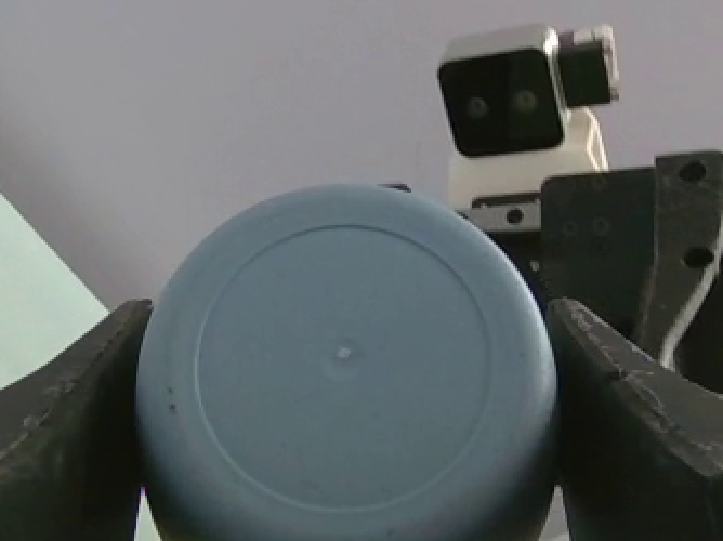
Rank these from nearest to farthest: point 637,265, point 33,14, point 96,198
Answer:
point 637,265 → point 33,14 → point 96,198

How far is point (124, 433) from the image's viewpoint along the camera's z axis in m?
0.12

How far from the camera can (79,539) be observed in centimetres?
10.3

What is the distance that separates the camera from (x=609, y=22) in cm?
73.3

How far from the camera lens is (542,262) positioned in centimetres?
27.4

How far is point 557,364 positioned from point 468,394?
2.3 centimetres

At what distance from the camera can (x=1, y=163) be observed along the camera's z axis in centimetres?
75.4

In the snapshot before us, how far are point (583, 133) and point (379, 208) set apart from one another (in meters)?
0.21

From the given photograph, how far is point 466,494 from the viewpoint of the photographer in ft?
0.33

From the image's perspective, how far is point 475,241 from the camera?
114 millimetres

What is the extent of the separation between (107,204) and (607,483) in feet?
2.38

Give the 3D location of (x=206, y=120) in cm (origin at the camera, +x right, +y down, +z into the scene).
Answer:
(-13.8, -13.5, 75.0)

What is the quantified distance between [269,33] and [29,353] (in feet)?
1.08

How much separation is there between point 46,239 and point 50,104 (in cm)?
12.5

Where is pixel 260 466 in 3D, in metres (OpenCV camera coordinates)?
(-0.012, 0.023, 0.102)

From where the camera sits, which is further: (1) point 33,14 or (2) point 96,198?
(2) point 96,198

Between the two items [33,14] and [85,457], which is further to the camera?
[33,14]

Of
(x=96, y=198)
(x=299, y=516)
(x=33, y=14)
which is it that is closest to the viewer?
(x=299, y=516)

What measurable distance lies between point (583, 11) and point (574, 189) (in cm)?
51.2

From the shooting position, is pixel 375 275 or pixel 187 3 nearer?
pixel 375 275

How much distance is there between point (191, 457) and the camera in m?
0.10

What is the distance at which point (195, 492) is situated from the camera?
0.10m

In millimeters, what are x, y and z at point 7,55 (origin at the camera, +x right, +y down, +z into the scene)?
(-308, -188, 724)
